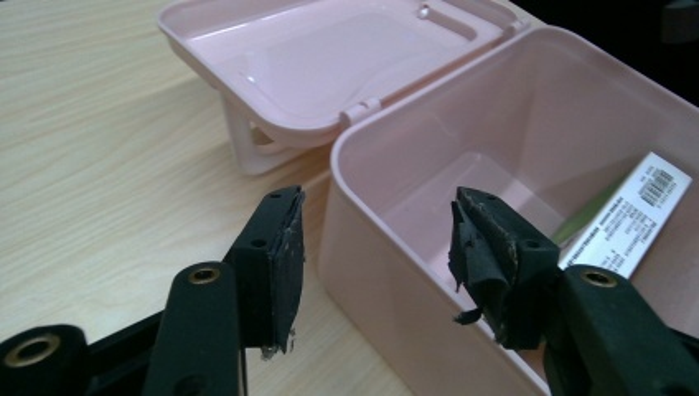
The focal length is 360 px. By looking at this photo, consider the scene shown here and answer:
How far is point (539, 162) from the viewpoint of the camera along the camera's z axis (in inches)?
12.00

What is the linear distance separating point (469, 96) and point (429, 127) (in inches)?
1.49

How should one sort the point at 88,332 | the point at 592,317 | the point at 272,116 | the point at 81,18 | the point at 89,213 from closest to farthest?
the point at 592,317 → the point at 272,116 → the point at 88,332 → the point at 89,213 → the point at 81,18

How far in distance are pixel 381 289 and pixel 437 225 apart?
5.21 inches

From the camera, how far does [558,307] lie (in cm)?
7.0

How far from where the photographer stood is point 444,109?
224 mm

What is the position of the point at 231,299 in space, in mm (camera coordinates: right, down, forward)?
(-21, 18, 63)

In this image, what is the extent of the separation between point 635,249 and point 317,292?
0.188m

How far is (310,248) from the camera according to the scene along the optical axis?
265mm

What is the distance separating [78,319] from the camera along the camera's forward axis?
216mm

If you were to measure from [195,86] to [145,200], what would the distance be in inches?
5.07

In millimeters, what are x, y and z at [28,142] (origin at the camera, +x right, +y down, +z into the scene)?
(-249, -43, 276)

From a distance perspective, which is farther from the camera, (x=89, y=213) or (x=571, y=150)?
(x=571, y=150)

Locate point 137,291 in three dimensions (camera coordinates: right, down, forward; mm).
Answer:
(-137, 60, 230)

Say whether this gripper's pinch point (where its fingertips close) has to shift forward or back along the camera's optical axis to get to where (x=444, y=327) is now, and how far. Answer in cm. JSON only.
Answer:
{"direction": "forward", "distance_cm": 3.2}

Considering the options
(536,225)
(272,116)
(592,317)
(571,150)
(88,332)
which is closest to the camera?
(592,317)

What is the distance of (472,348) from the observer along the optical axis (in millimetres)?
136

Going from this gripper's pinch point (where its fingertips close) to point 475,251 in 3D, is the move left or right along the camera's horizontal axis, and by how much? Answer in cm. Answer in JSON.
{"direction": "right", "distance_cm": 2.1}

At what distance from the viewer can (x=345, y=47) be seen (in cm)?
25.9

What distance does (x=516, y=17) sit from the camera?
25.6cm

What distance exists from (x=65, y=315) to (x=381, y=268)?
0.654ft

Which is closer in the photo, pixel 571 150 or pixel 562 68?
pixel 562 68

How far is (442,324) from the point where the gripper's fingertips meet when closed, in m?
0.060

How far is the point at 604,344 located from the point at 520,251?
0.076ft

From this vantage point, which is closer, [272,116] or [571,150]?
[272,116]

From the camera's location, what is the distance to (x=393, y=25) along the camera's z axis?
0.942 feet

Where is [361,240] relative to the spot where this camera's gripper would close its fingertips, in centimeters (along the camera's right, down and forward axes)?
(-0.4, 1.1, 4.8)
